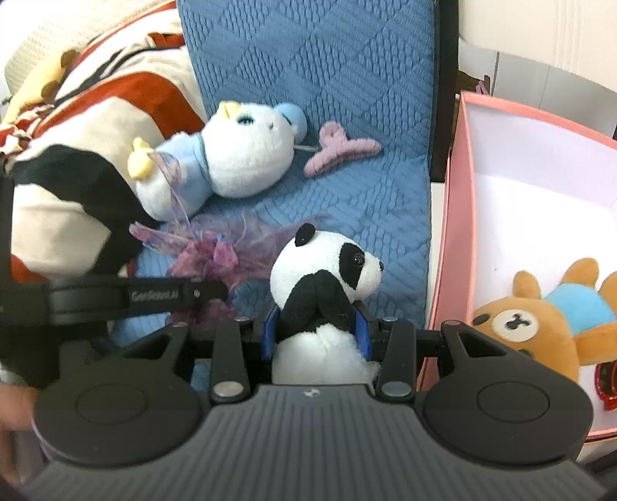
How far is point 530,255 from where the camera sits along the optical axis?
0.26m

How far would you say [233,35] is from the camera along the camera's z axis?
1.046 ft

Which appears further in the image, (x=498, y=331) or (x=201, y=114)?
(x=201, y=114)

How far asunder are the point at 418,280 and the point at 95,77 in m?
0.88

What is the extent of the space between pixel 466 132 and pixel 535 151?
0.541ft

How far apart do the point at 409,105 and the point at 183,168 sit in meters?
0.29

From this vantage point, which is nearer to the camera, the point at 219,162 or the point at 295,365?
the point at 295,365

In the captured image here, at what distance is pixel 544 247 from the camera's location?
0.845ft

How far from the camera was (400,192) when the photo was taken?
340mm

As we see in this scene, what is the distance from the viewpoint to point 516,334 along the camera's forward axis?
13.7cm

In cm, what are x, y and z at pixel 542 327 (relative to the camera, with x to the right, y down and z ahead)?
(15.2, 5.8, 13.4)

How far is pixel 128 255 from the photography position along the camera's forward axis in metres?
0.33

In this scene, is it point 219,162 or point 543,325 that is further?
point 219,162

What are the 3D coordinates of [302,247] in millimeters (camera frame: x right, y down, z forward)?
(-4, 4, 137)

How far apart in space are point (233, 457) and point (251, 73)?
442 mm

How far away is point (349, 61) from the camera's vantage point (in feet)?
1.01

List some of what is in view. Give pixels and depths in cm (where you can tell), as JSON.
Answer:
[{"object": "pink box", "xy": [455, 216]}, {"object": "white plush", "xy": [247, 154], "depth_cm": 31.3}, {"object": "brown bear plush", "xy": [540, 320], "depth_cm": 14.0}, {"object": "small panda plush", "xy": [328, 278], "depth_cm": 11.9}]

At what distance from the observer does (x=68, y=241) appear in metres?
0.25
